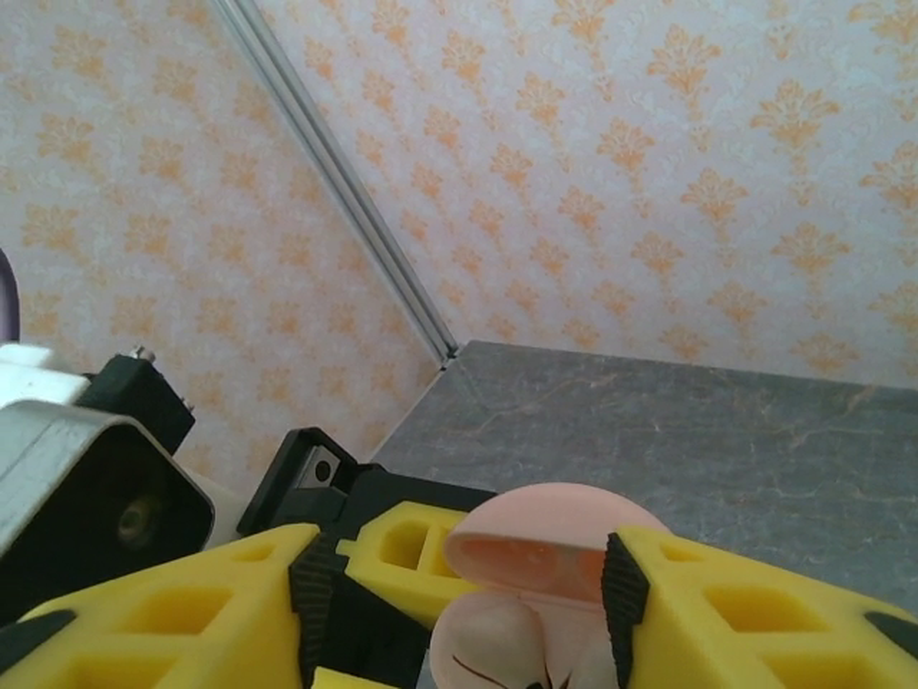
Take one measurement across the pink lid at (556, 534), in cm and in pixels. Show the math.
Physical size ≈ 2.2 cm
Edge pixels: (547, 595), (565, 484)
Size in the image = √((565 − 547)² + (595 − 484)²) = 112 px
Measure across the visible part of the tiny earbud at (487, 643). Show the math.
Physical size ≈ 1.6 cm
Edge pixels: (455, 643), (542, 643)
Size in the image = 542 − 455 = 87 px
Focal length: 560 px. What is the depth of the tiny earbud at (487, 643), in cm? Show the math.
Depth = focal length × physical size / size in the image = 560 × 1.6 / 87 = 10.3 cm
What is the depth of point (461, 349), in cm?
96.4
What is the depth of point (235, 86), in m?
0.709
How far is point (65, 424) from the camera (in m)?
0.090
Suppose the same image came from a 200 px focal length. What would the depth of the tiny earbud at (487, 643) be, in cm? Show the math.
Depth = focal length × physical size / size in the image = 200 × 1.6 / 87 = 3.7 cm
